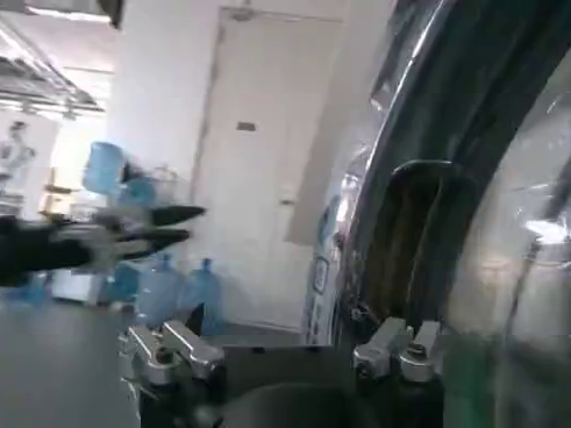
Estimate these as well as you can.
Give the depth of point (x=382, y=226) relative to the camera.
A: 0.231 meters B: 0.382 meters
A: 0.231 meters
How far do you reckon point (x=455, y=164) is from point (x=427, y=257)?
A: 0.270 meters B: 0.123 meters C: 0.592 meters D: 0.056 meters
D: 0.056 meters
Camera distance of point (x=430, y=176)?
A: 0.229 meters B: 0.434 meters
A: 0.229 meters
